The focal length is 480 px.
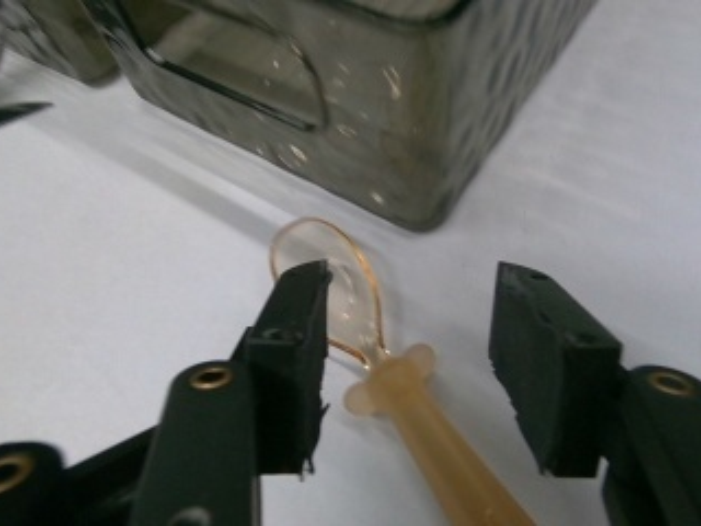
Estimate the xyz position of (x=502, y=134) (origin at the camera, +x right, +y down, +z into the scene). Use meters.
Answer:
(0.055, -0.047, 0.171)

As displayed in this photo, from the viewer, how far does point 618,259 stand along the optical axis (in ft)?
0.467

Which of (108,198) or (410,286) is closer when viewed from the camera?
(410,286)

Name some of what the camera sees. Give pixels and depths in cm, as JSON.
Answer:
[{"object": "amber spoon", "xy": [415, 410], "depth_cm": 12.6}]

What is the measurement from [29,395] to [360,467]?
106 mm

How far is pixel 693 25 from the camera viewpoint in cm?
18.5

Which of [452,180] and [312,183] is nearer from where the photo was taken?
[452,180]

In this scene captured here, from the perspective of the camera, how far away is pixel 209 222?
0.566 feet

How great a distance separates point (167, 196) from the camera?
182mm

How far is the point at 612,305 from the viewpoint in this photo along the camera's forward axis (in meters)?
0.134

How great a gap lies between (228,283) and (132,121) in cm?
10.0

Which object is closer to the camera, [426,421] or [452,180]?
[426,421]

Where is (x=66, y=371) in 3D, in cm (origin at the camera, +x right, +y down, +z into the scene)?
(-8.9, 3.4, 15.1)

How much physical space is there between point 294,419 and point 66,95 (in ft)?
0.723

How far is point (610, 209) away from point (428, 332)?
7.3cm

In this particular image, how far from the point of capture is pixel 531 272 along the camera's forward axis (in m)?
0.092

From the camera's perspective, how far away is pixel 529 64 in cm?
15.5

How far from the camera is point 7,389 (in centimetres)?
15.1
